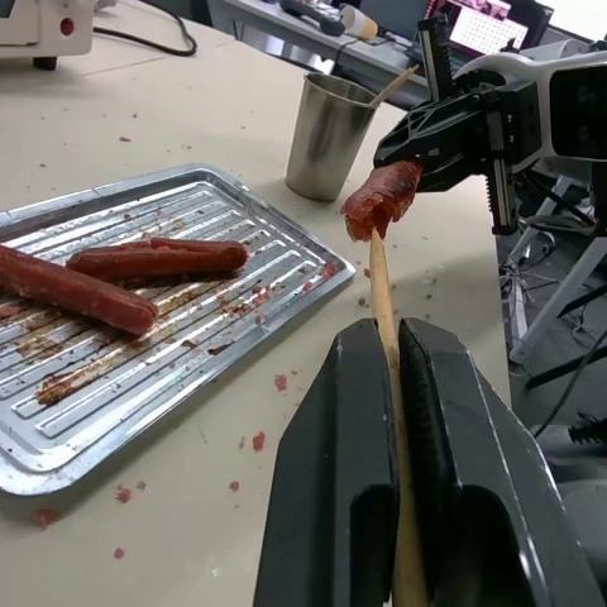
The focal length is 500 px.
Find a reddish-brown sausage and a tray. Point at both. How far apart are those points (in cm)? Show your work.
Reddish-brown sausage: pixel (23, 275), depth: about 21.2 cm
Tray: pixel (52, 388), depth: about 18.8 cm
Gap in the image plane: about 5.3 cm
Depth gap = 21.2 - 18.8 = 2.4 cm
Straight-line distance = sqrt(gap in the image plane^2 + depth gap^2) = sqrt(5.3^2 + 2.4^2) = 5.8 cm
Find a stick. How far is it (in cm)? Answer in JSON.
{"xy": [409, 568], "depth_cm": 6.5}
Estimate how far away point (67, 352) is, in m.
0.204
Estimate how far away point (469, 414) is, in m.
0.067
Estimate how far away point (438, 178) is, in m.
0.236
